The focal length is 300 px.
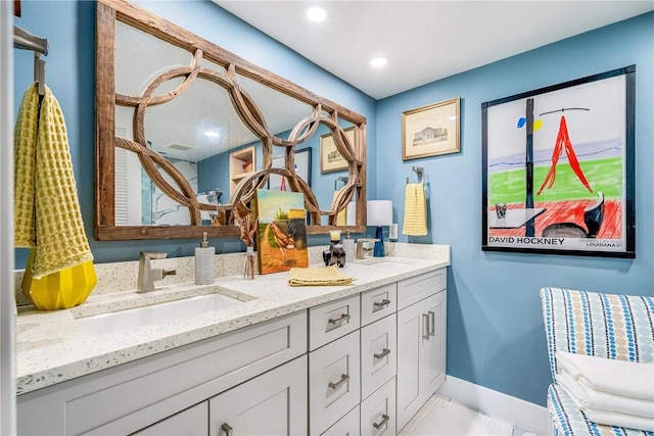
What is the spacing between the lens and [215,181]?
150 cm

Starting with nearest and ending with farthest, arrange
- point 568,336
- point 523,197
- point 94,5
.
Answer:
point 94,5 < point 568,336 < point 523,197

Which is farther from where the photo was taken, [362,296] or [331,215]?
[331,215]

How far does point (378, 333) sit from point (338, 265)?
0.52m

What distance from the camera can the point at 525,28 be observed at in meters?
1.67

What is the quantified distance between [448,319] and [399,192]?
1055 mm

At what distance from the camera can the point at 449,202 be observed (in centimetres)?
221

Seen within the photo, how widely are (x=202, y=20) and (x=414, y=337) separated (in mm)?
2061

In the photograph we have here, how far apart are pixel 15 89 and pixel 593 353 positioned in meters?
2.55

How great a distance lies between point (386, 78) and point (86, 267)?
2151 mm

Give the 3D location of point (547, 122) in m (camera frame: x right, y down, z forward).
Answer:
(1.35, -0.59, 1.81)

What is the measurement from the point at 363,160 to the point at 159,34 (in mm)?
1559

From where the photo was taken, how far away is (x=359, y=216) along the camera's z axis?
239 cm

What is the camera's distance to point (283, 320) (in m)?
1.03

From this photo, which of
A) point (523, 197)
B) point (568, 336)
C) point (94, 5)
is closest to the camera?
point (94, 5)

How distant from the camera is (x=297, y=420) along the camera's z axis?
1060mm

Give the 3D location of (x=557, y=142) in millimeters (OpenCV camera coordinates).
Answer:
(1378, -452, 1768)

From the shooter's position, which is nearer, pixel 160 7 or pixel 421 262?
pixel 160 7

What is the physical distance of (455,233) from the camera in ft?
7.15

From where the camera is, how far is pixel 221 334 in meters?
0.86

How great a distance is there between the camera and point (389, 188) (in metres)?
2.55

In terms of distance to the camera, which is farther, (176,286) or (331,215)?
(331,215)

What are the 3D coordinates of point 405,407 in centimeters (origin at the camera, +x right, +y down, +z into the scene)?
(45, 109, 169)
